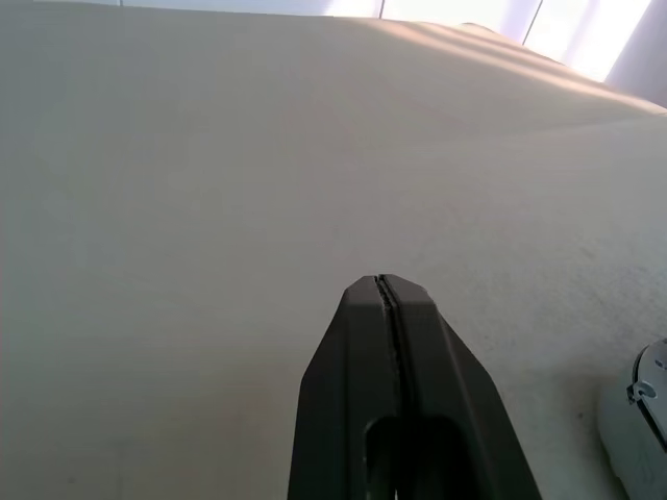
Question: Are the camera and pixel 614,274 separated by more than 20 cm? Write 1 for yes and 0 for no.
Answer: 1

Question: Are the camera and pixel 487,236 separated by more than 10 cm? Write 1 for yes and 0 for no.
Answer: 1

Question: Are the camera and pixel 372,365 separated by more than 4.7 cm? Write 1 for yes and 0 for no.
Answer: 1

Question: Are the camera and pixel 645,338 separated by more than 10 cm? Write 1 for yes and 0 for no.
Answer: 1

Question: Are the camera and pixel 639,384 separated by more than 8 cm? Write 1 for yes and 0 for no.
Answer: 1

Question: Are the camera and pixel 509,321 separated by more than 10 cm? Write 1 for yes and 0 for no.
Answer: 1

